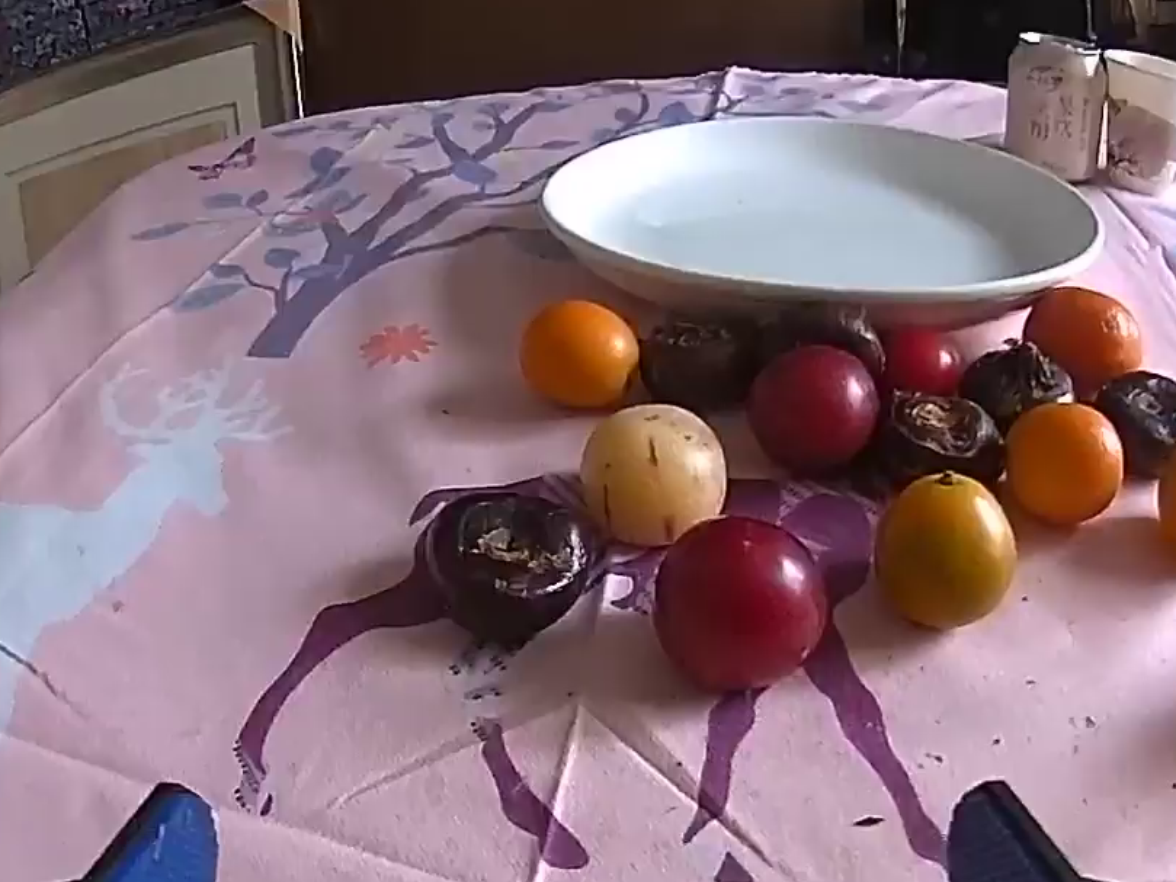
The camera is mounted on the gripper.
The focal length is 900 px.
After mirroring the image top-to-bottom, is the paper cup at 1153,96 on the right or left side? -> right
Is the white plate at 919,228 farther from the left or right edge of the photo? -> left
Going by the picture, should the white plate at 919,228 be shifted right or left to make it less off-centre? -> left
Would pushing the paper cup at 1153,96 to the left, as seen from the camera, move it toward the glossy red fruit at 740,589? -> yes
